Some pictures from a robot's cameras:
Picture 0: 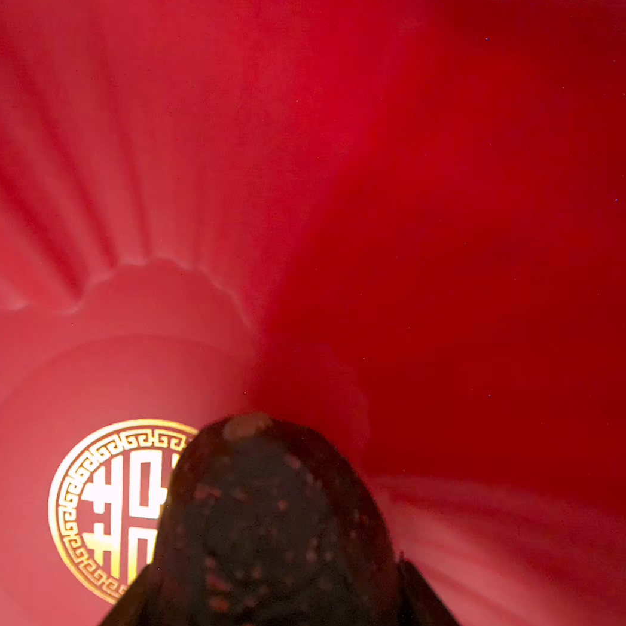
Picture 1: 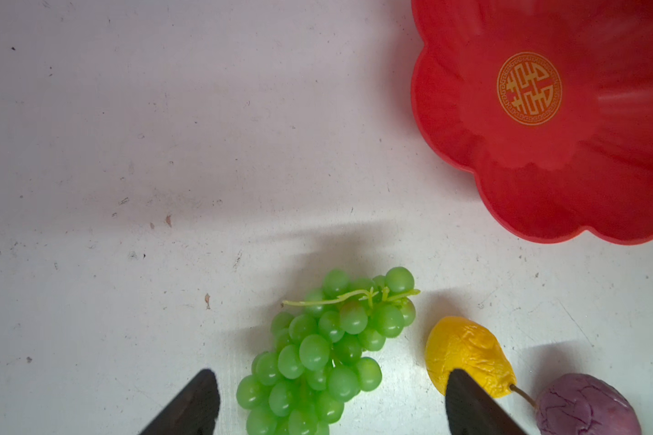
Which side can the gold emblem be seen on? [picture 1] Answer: right
